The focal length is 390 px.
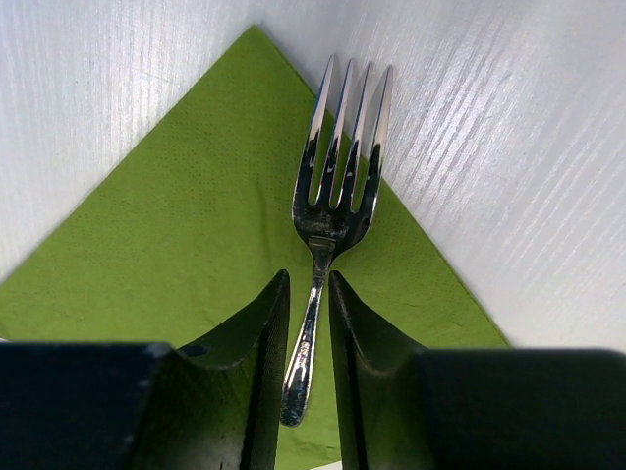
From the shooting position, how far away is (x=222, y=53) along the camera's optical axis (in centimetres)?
12.2

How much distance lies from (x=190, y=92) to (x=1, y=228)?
114 millimetres

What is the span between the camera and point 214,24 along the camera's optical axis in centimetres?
11.8

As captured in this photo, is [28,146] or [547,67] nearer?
[547,67]

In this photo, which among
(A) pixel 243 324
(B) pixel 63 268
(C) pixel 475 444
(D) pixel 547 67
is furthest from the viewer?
(B) pixel 63 268

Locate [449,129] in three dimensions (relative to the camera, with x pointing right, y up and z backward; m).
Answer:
(0.045, 0.035, -0.128)

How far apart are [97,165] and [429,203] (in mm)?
127

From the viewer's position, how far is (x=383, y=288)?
0.537 ft

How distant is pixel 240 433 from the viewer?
63 mm

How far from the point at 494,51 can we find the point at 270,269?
112mm

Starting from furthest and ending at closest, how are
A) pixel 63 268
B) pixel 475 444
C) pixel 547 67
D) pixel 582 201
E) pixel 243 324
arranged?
pixel 63 268 → pixel 582 201 → pixel 547 67 → pixel 243 324 → pixel 475 444

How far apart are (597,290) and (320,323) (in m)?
0.116

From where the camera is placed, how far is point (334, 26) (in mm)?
115

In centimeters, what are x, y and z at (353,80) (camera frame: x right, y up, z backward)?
(1.3, 5.0, -12.3)

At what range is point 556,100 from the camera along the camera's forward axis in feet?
0.393

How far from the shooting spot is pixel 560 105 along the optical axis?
120 millimetres

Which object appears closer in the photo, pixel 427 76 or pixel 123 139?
pixel 427 76

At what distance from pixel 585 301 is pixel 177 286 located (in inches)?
6.90

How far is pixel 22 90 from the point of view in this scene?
0.442 ft

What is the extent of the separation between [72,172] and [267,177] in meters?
0.079

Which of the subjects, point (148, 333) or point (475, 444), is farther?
point (148, 333)

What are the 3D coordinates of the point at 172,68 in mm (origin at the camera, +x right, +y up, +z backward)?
(-46, 55, -126)

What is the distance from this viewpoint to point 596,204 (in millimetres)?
136
